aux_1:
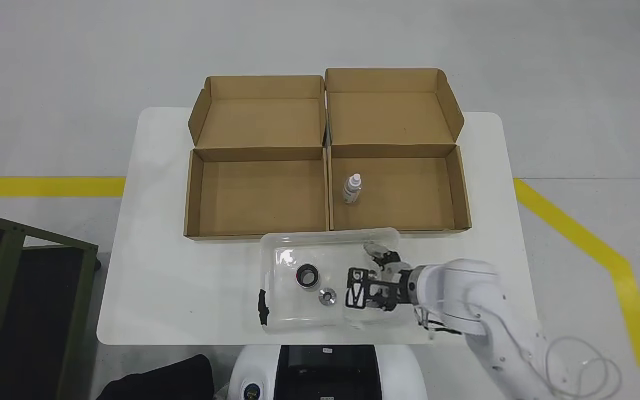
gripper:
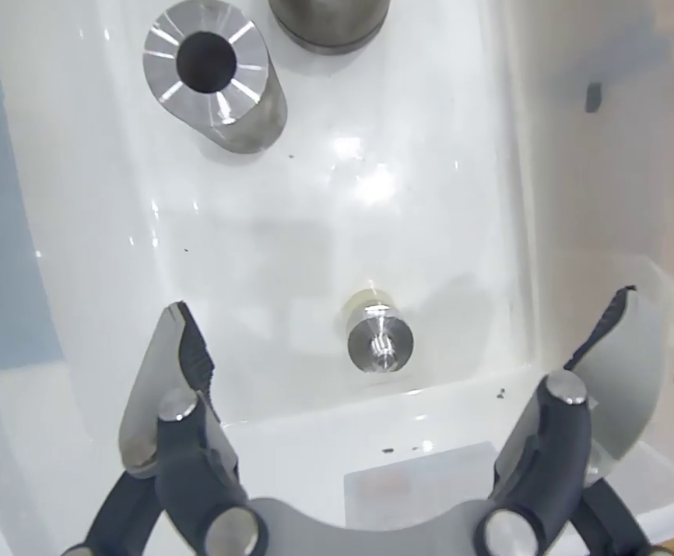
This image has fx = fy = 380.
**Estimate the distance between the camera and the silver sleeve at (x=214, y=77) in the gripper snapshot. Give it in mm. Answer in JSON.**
{"value_mm": 124}

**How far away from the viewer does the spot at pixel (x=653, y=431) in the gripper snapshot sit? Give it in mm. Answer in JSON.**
{"value_mm": 109}

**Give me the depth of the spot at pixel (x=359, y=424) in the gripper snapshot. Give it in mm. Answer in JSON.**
{"value_mm": 192}

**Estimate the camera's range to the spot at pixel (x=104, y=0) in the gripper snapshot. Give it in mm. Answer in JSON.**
{"value_mm": 161}

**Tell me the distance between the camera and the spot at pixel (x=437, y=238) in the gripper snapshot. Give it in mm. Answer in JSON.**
{"value_mm": 176}

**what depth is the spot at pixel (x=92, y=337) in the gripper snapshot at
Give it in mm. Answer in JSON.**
{"value_mm": 185}

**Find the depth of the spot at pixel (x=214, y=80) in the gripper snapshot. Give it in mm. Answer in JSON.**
{"value_mm": 124}

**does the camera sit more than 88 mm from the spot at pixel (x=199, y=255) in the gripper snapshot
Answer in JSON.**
{"value": true}

